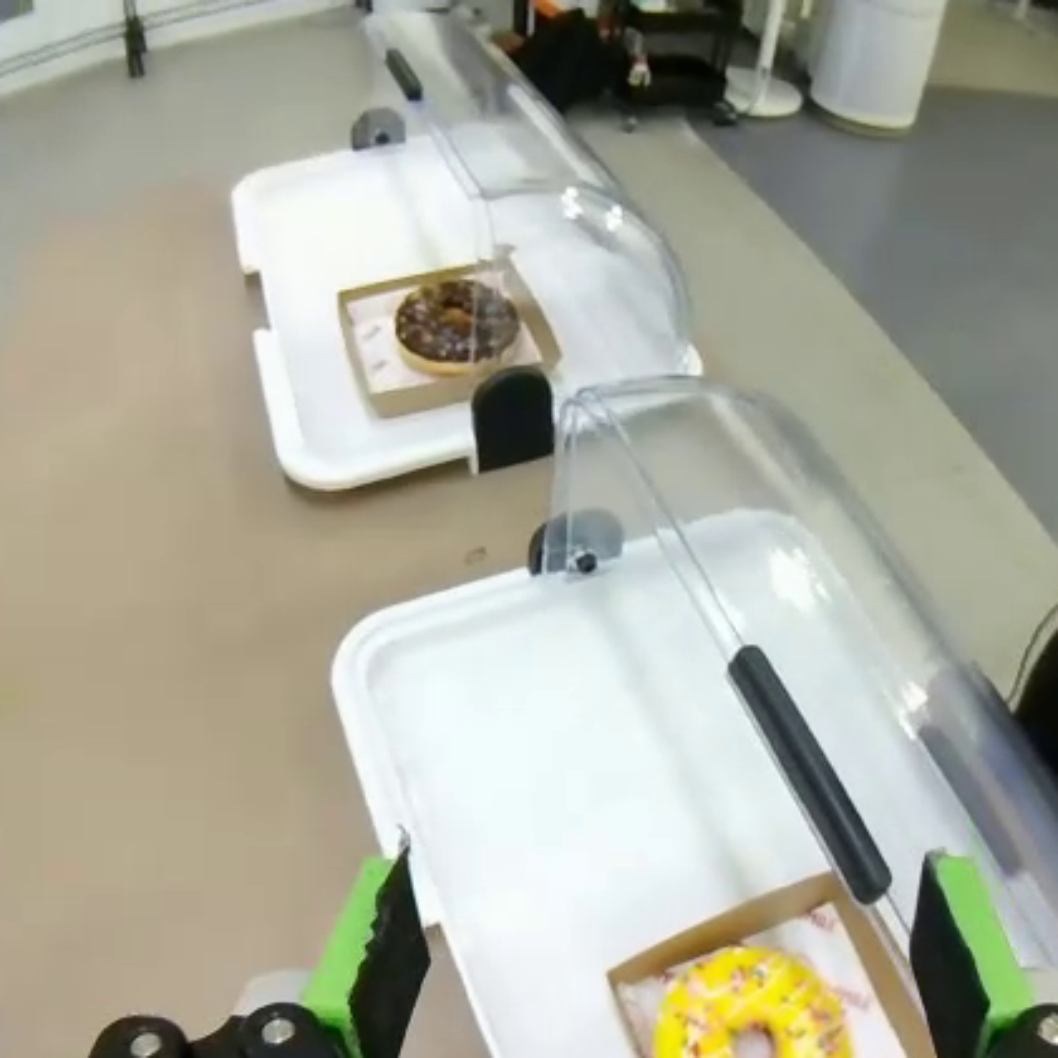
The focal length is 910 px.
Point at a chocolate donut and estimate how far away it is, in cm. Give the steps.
Pixel: (454, 318)
Edge pixels: (396, 321), (520, 321)
Apparent size = 520 - 396 = 124 px
Real size ~ 9.2 cm
Depth = focal length * real size / apparent size = 910 * 9.2 / 124 = 67.5 cm
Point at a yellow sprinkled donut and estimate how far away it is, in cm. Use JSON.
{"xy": [767, 1041], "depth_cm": 38.7}
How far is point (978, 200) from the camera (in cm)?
270.8
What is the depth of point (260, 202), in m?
0.75
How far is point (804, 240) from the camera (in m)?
2.43
